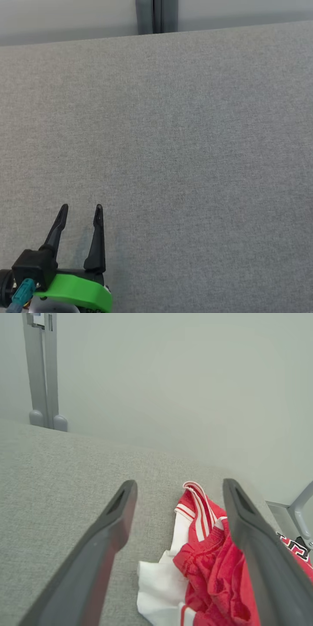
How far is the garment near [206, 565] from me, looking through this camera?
The depth at the garment near [206, 565] is 189 mm.
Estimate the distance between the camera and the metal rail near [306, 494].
The camera's distance to the metal rail near [306, 494] comes out to 832 mm.
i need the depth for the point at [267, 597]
From the lens, the point at [267, 597] is about 59 mm away.
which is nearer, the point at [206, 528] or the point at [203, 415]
Of the point at [203, 415] and the point at [206, 528], the one nearer the lens is the point at [206, 528].
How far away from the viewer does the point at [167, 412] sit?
The point at [167, 412] lies at roughly 657 mm from the camera.
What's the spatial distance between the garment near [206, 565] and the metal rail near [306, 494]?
The actual distance between the garment near [206, 565] and the metal rail near [306, 494] is close to 859 mm.
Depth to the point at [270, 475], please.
The point at [270, 475] appears at a camera distance of 795 mm.
